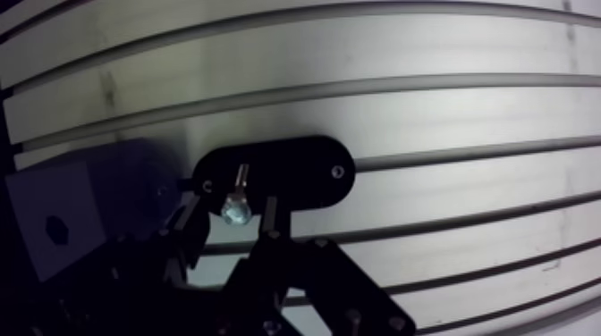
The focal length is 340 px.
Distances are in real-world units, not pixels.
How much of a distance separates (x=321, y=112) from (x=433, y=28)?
9.3cm

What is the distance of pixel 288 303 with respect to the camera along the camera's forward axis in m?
0.250

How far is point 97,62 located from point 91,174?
0.353ft

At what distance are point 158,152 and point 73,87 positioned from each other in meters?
0.088

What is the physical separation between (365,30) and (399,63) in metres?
0.029

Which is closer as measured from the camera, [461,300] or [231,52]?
[231,52]

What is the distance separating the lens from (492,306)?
24.7 centimetres

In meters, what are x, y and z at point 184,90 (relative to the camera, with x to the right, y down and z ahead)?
(-0.073, -0.056, 0.209)

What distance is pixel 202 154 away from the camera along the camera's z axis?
22.1 cm

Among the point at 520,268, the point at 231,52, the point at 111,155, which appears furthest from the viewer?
the point at 520,268

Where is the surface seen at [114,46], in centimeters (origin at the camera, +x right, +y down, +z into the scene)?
(-12.7, -9.1, 20.3)

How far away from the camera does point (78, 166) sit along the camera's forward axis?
151 millimetres

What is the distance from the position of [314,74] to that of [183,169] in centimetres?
10.7

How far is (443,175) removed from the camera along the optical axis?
0.717 ft

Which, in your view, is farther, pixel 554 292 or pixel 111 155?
pixel 554 292

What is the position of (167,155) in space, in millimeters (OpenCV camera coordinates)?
(-88, -14, 222)

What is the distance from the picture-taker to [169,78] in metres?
0.207

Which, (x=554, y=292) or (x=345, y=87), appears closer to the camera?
(x=345, y=87)

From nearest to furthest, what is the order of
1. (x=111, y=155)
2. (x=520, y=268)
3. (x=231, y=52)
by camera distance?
(x=111, y=155), (x=231, y=52), (x=520, y=268)

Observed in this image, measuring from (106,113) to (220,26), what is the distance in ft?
0.332

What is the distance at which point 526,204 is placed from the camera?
0.728 ft

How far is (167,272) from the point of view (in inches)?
4.27

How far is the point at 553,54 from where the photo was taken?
190 millimetres
